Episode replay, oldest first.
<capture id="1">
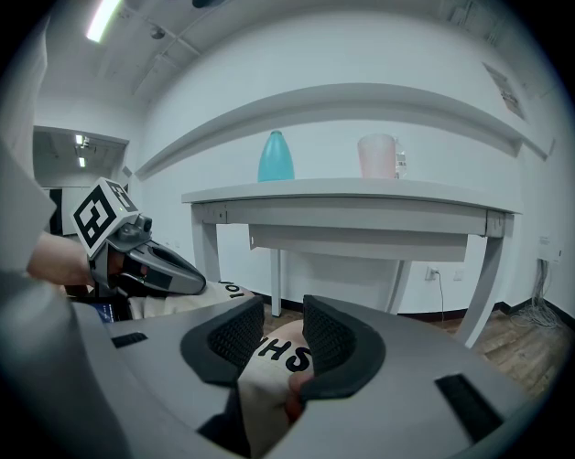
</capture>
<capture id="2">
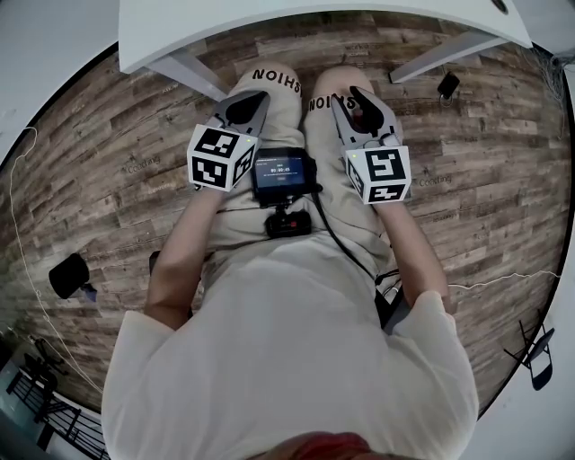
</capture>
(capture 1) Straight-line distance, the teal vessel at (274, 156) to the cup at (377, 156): 20.0 centimetres.
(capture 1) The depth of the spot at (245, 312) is 8.0 centimetres.
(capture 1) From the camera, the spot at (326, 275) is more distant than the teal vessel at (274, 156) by 59.8 centimetres.
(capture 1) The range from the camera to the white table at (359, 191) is 17.8 centimetres.
